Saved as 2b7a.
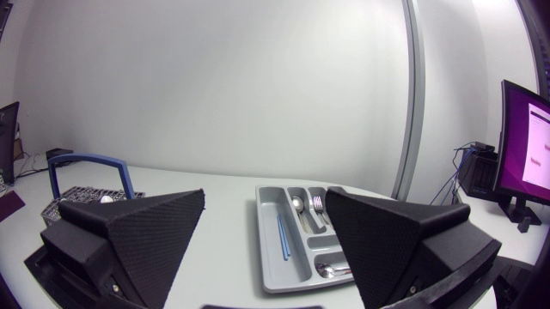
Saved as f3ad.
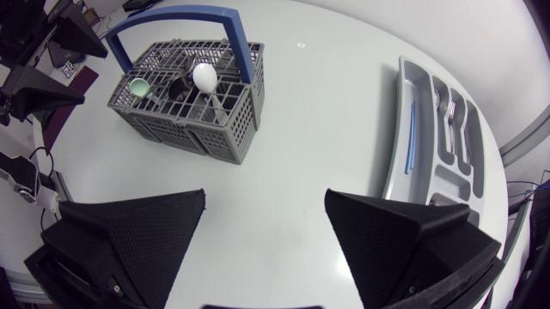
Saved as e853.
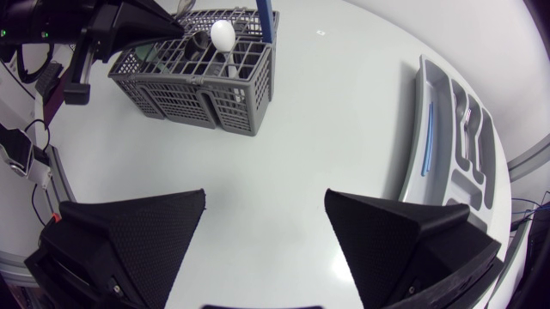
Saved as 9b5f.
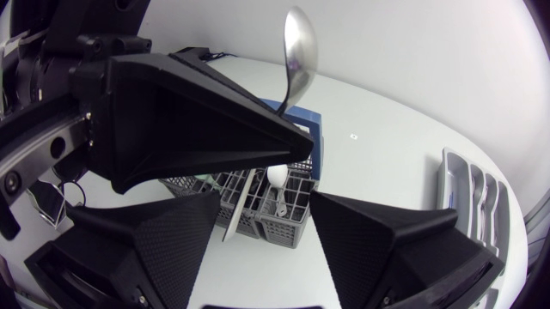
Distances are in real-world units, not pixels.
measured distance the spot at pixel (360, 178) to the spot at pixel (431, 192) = 184 mm
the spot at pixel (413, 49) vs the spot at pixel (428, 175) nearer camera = The spot at pixel (428, 175)
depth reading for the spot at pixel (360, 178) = 364 mm
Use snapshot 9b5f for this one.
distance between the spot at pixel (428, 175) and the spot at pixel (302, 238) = 332 mm
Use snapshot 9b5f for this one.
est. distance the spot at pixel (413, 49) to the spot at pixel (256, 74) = 585 mm
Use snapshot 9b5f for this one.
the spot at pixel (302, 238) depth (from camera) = 295 mm
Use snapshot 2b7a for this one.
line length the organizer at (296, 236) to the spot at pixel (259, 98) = 538 mm
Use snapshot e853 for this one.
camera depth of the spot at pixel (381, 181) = 250 mm
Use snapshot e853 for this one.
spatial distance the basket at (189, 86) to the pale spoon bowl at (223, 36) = 65 mm
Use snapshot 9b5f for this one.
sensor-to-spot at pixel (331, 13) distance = 512 mm
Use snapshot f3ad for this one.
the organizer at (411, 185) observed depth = 270 mm
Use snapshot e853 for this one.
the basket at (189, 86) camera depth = 196 mm
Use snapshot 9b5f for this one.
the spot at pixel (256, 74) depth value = 743 mm
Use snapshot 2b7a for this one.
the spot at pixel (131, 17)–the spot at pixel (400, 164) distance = 1372 mm
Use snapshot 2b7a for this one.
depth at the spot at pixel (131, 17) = 630 mm
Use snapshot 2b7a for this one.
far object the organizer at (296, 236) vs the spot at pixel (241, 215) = The spot at pixel (241, 215)
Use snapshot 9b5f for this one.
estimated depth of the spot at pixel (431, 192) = 306 mm
